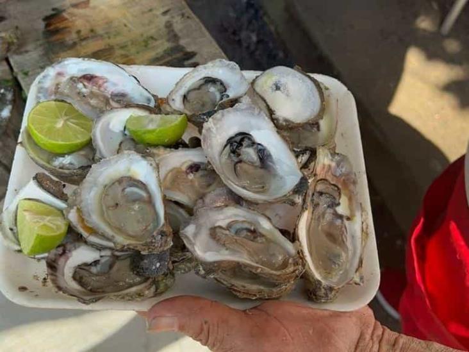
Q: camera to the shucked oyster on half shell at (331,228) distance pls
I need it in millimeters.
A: 561 millimeters
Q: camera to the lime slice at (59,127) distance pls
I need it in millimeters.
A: 566 millimeters
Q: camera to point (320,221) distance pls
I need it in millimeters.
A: 559 millimeters
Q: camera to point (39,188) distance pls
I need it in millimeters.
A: 543 millimeters
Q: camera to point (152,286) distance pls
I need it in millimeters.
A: 530 millimeters
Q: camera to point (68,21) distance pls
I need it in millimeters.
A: 728 millimeters
